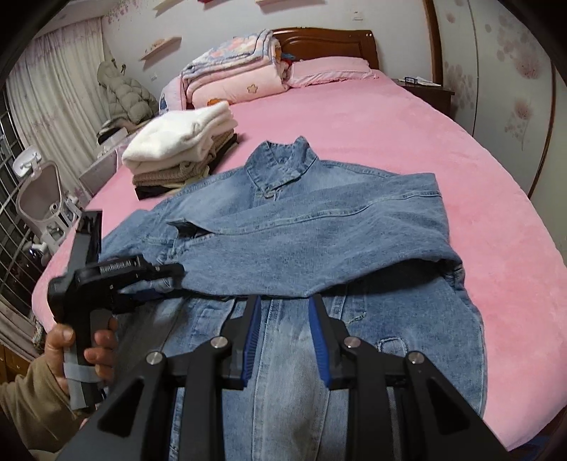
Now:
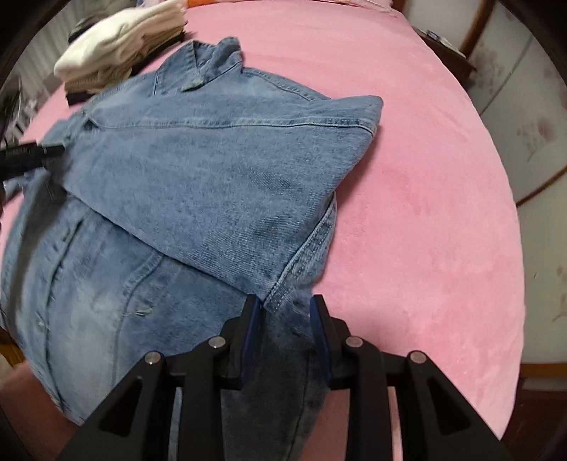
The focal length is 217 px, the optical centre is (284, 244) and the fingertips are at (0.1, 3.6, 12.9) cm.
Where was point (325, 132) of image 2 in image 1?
[427, 200]
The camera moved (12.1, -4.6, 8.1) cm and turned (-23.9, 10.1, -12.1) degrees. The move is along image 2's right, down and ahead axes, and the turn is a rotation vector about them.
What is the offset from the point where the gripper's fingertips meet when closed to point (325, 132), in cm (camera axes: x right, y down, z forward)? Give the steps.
Match in image 1: (427, 200)
Lens distortion: too large to triangulate
Depth by eye ≈ 15.3 cm
Right of the camera ≈ 3.3 cm
Down from the camera ≈ -8.8 cm
Offset = (right, down, depth) - fingertips = (3.3, -8.8, 15.3) - (0.1, 3.6, 12.9) = (3.2, -12.4, 2.4) cm
Between the fingers? no
